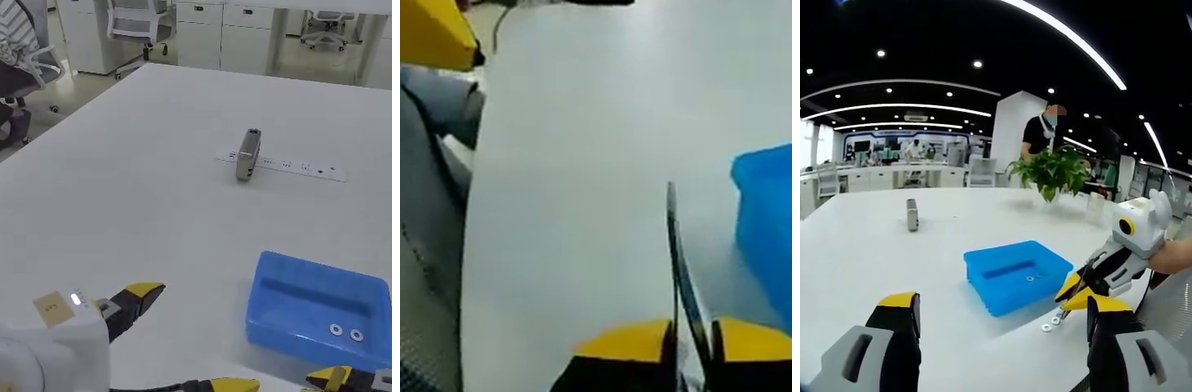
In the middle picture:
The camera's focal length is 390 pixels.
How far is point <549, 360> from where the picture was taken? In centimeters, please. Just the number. 16.5
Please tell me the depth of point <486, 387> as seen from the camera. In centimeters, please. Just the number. 15.7
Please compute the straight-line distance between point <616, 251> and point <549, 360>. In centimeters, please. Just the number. 7.2
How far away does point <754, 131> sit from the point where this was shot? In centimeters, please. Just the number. 28.1
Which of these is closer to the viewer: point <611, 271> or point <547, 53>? point <611, 271>
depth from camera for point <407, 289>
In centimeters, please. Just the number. 18.5
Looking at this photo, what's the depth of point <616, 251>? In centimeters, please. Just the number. 20.9
